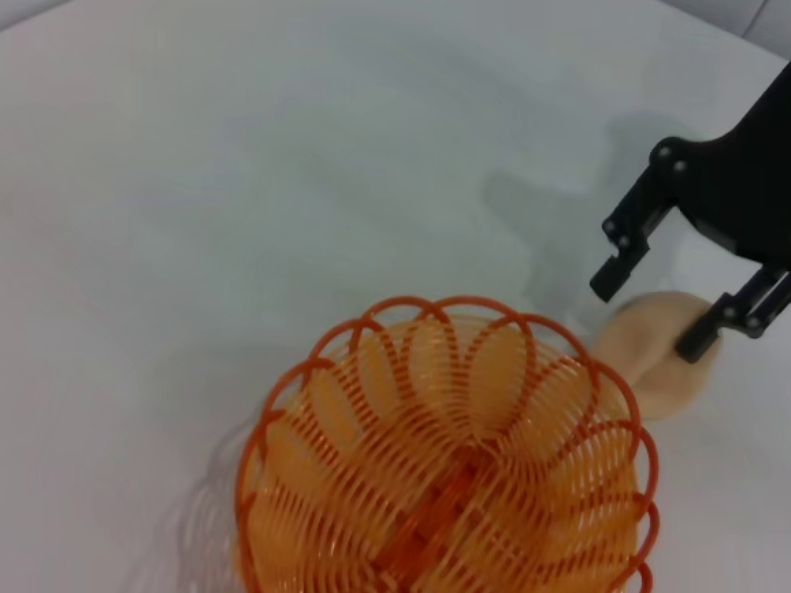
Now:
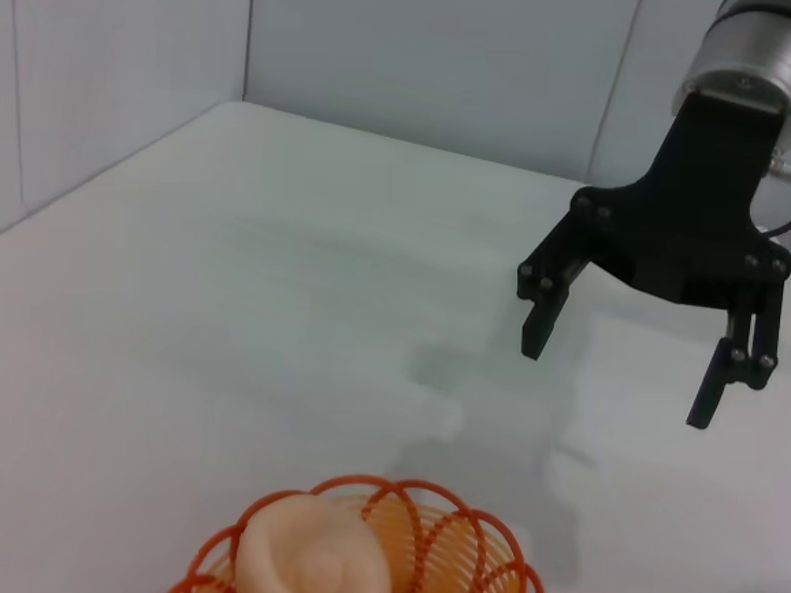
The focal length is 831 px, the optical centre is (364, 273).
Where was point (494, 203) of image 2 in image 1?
[646, 40]
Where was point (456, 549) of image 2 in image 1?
[565, 393]
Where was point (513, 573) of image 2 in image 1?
[624, 431]
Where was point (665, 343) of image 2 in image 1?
out of view
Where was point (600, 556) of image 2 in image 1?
[693, 428]
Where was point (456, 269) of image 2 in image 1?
[594, 104]
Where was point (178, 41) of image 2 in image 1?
out of view
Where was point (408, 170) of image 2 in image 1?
out of view
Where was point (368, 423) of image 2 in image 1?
[482, 247]
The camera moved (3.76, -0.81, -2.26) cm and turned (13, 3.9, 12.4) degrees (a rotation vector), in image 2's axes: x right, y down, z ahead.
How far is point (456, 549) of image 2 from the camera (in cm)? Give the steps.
Match in image 1: (565, 393)
Lens distortion: small
Without the rotation = (565, 393) rotated by (-13, -3.9, -12.4) degrees = (558, 547)
Parallax in x = 558 − 456 = 102 px
Pixels from centre = 558 − 364 = 194 px
Depth = (focal length × move right − pixels from centre × move ahead) ÷ parallax = (831 × 3.76 − 194 × (-2.26)) ÷ 102 = (3124.56 − (-438.44)) ÷ 102 = 3563 ÷ 102 = 34.9 cm
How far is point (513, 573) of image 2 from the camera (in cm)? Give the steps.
Match in image 1: (624, 431)
Lens distortion: small
Without the rotation = (624, 431) rotated by (-13, -3.9, -12.4) degrees = (627, 573)
Parallax in x = 627 − 513 = 114 px
Pixels from centre = 627 − 364 = 263 px
Depth = (focal length × move right − pixels from centre × move ahead) ÷ parallax = (831 × 3.76 − 263 × (-2.26)) ÷ 114 = (3124.56 − (-594.38)) ÷ 114 = 3718.94 ÷ 114 = 32.6 cm
